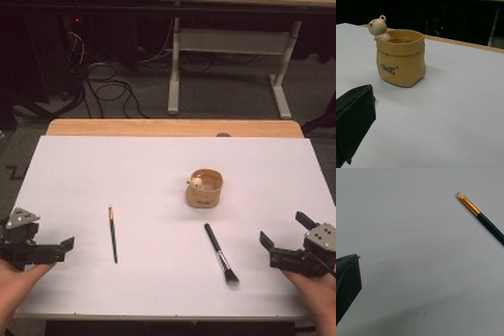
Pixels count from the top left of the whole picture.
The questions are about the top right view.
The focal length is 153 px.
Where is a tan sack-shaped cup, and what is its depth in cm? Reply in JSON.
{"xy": [401, 59], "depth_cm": 22.6}
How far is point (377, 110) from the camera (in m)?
0.211
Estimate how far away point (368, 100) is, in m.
0.078
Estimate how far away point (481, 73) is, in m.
0.301
